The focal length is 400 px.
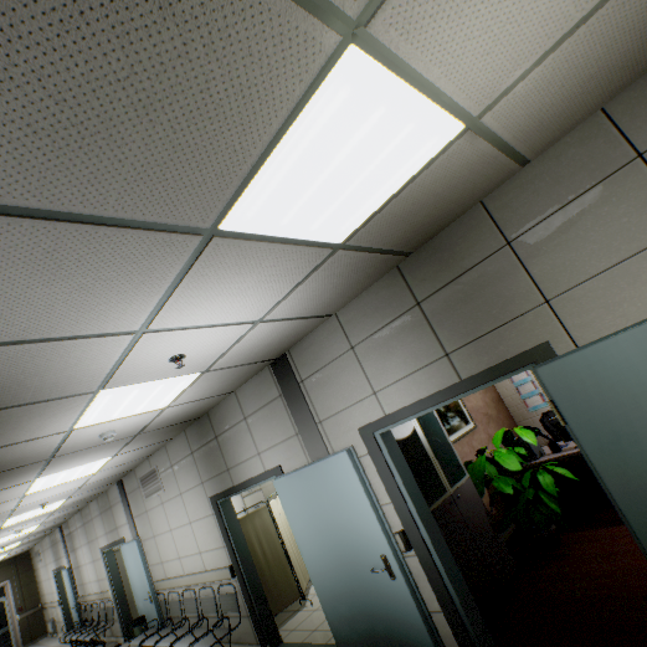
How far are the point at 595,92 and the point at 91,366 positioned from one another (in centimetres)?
350

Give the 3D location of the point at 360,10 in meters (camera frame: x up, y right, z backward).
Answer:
(0.96, 0.11, -1.28)

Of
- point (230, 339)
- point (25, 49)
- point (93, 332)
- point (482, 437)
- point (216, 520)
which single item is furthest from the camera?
point (482, 437)

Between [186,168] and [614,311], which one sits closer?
[186,168]

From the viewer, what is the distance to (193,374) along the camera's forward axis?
12.4 ft

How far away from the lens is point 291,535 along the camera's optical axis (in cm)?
719

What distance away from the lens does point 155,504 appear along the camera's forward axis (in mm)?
7080

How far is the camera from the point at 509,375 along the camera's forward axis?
300 centimetres

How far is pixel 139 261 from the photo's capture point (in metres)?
1.87

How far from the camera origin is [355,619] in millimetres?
3926

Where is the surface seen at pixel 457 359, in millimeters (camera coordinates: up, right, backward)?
(-300, 1065, -3249)

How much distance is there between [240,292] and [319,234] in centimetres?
66

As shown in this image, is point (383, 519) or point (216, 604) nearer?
point (383, 519)

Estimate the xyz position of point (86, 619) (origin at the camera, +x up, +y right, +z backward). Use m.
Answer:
(-8.33, -6.68, -10.36)

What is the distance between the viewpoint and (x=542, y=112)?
231 centimetres

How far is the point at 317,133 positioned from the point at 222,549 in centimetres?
599

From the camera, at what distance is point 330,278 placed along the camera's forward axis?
312 cm

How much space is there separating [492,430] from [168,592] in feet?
21.5

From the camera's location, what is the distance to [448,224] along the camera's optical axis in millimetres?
3178

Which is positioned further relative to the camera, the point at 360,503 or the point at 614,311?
the point at 360,503

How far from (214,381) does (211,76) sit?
138 inches

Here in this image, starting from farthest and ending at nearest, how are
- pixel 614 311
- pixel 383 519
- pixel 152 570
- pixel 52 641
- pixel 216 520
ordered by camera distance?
pixel 52 641, pixel 152 570, pixel 216 520, pixel 383 519, pixel 614 311

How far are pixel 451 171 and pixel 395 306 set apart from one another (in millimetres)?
1357
